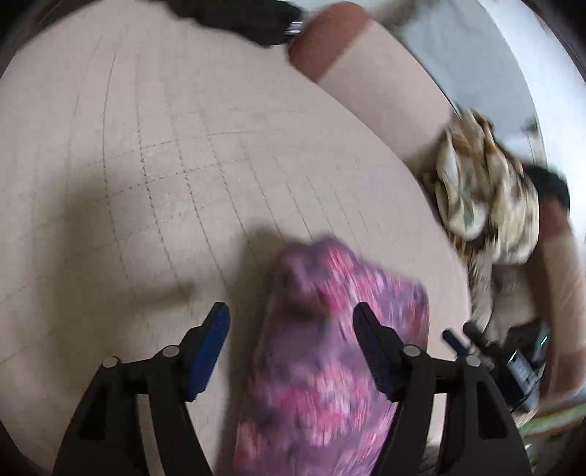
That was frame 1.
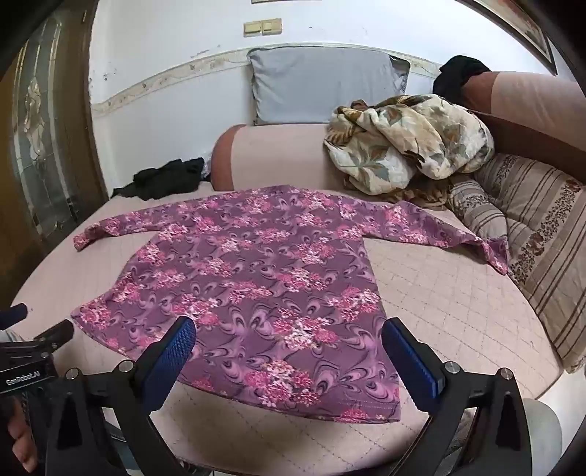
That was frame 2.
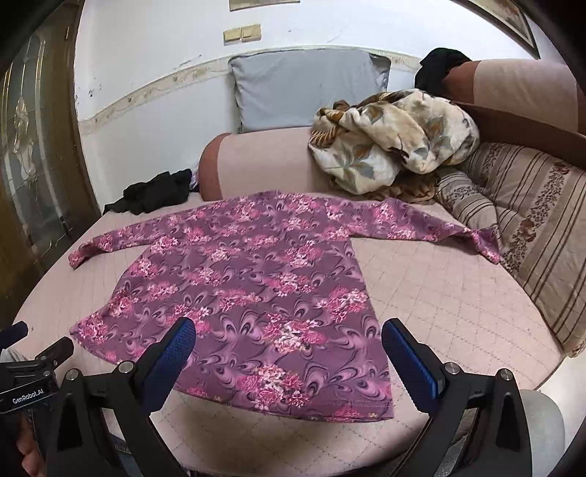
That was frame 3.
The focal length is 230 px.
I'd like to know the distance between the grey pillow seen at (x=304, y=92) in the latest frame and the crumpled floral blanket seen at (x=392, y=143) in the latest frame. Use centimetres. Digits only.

47.8

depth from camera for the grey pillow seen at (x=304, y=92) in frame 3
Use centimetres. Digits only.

75.6

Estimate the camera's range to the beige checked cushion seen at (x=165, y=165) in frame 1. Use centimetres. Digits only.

17.5

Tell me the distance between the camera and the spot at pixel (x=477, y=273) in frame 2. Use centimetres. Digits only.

33.9

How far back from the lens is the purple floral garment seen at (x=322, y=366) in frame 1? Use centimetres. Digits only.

13.2

